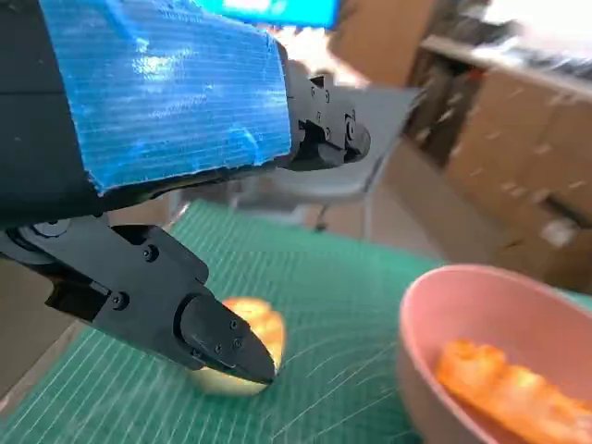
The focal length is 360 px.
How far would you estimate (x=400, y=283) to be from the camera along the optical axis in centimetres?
43.0

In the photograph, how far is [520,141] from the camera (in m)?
1.948

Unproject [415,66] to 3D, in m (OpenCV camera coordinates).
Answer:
(0.935, -1.222, 2.786)

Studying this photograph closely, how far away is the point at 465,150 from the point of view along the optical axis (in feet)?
7.707

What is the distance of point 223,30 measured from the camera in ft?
0.221

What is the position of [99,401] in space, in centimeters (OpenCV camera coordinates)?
(-13.6, 12.4, 25.0)

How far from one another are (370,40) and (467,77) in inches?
30.49

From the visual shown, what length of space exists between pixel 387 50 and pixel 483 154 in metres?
1.159

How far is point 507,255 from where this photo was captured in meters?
1.876

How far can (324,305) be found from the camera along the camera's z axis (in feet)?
1.229

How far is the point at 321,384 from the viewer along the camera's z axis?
297mm

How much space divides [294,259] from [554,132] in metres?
1.910

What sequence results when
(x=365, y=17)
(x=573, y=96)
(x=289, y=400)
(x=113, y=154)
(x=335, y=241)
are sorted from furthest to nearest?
(x=365, y=17)
(x=573, y=96)
(x=335, y=241)
(x=289, y=400)
(x=113, y=154)

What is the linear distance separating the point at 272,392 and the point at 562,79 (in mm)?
2213

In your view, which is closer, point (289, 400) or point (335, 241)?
point (289, 400)

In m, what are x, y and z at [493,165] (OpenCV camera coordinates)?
(1.170, -0.348, 2.121)

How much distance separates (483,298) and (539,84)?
2041mm

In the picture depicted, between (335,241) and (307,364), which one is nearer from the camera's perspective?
(307,364)

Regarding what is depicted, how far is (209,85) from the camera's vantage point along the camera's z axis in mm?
66

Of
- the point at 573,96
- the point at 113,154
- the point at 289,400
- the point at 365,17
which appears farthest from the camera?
the point at 365,17

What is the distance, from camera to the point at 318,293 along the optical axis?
0.388 meters

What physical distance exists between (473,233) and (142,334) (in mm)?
2258
